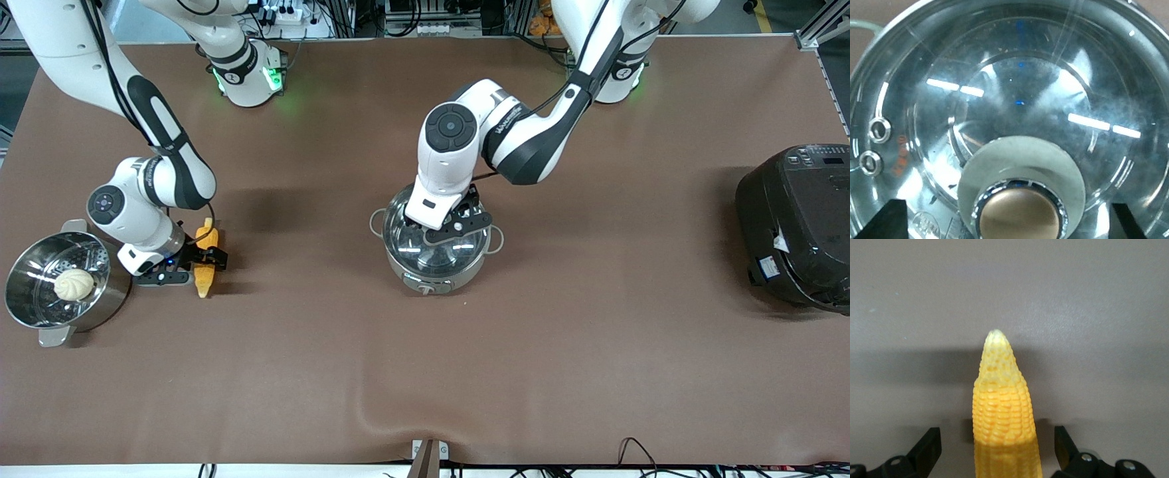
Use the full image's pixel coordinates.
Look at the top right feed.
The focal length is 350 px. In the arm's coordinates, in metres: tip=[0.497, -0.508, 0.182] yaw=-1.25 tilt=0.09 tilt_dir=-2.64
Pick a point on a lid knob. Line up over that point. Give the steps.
Lid knob: pixel (1018, 219)
Where the gripper would land: (1008, 221)
Offset right in the picture ≈ 0.005 m
Offset up in the picture ≈ 0.007 m
Picture right, in the arm's axes = (cos(yaw), sin(yaw)) = (cos(-1.25), sin(-1.25)) = (0.315, -0.949)
Picture up, in the arm's axes = (-sin(yaw), cos(yaw)) = (0.949, 0.315)
Move = offset right × picture right + offset up × picture up = 0.005 × (0.315, -0.949) + 0.007 × (0.949, 0.315) = (0.008, -0.003) m
Target = tip + move = (0.497, -0.508) + (0.008, -0.003) = (0.505, -0.511) m
Distance to move = √(0.008² + (-0.003)²) = 0.009 m
Already lined up (within 0.02 m)? 0.009 < 0.02, so yes
